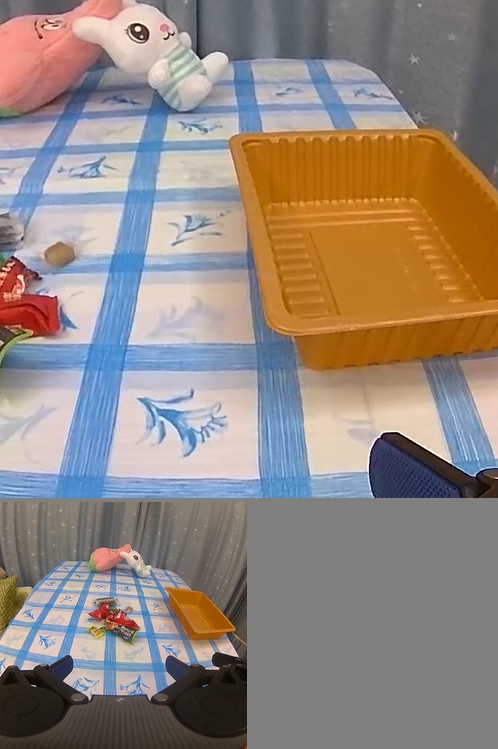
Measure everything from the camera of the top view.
How far back from the lens is the white rabbit plush located at [162, 51]? Roughly is fine.

70 centimetres.

So which is further, the small brown candy located at [59, 253] or the table located at [178, 396]?

The small brown candy.

Report the point-to-point distance between the small brown candy located at [59, 253] and the spot at pixel [2, 90]. Roughly is fine.

31 centimetres.

distance from camera to the orange tray located at [396, 242]? Roughly is fine.

51 centimetres.

